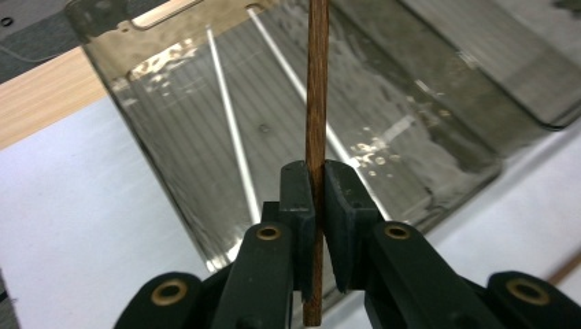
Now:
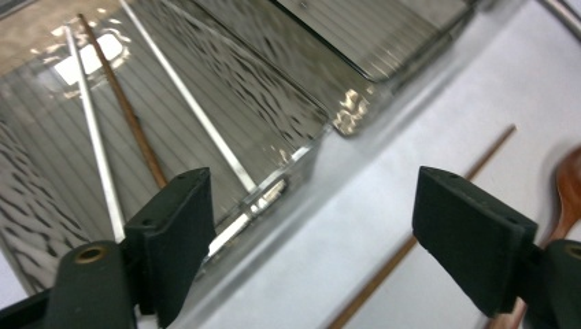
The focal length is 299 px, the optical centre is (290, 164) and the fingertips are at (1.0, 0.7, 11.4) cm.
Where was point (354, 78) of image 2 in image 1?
[521, 125]
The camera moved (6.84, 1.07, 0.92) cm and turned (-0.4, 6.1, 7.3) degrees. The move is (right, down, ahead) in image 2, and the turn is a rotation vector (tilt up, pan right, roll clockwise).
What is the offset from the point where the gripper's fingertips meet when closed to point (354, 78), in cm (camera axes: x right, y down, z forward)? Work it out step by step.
Same point in image 1: (521, 125)
Lens distortion: small
Without the rotation = (521, 125) rotated by (0.4, -6.1, -7.3) degrees = (468, 101)
Parallax in x = 468 - 354 = 114 px
Pixels from centre = 468 - 290 = 178 px
Depth = (focal length * move right - pixels from centre * move ahead) / parallax = (299 * 6.84 - 178 * 0.92) / 114 = (2045.16 - 163.76) / 114 = 1881.4 / 114 = 16.5 cm
Right of the camera = (x - centre x) * depth / focal length = (354 - 290) * 16.5 / 299 = 3.5 cm
Down from the camera = (y - centre y) * depth / focal length = (78 - 164) * 16.5 / 299 = -4.7 cm
Offset = (right, down, depth) - fingertips = (3.5, -4.7, 16.5) - (1.0, 0.7, 11.4) = (2.5, -5.4, 5.1) cm
Would the fingertips close on that exact spot? no
